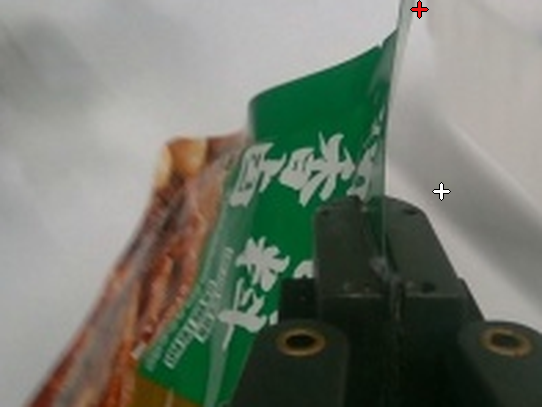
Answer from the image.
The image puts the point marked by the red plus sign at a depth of 33.3cm.
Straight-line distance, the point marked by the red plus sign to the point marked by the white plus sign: 12.2cm.
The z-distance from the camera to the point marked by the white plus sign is 26.8cm.
